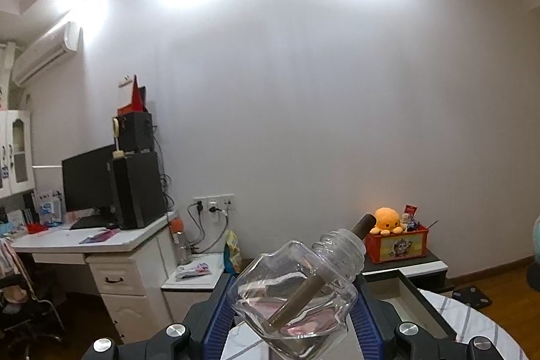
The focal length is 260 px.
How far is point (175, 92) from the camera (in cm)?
128.8
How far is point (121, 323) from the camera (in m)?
1.040
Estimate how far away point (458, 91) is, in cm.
127.9
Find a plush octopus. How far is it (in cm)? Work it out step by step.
Location: (388, 222)
Opposite edges: (386, 235), (389, 208)
Apparent size = sqrt((389 - 386)^2 + (235 - 208)^2) = 27 px
Actual size: about 14.0 cm
Depth = focal length * actual size / apparent size = 260 * 14.0 / 27 = 134.8 cm
